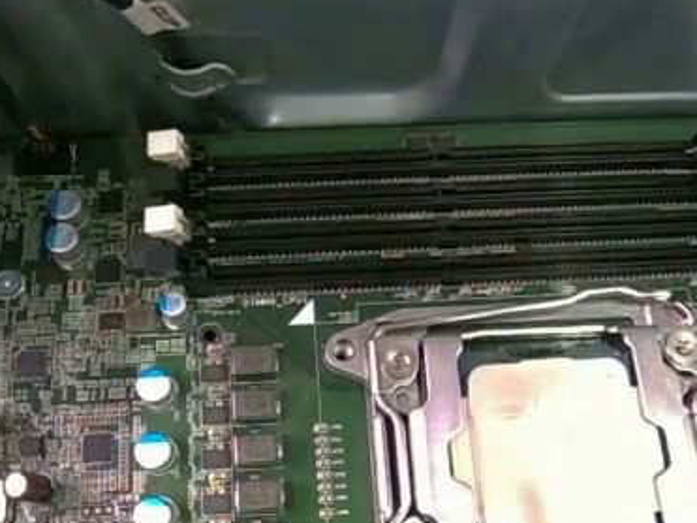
What distance is the green circuit board seen at (286, 411) from the camera at in mm?
roughly 175 mm
How far is the spot at (252, 478) from where the picture was taken in mm?
roughly 166 mm
The spot at (581, 207) to the green circuit board seen at (286, 411), how far in mm?
roughly 94 mm
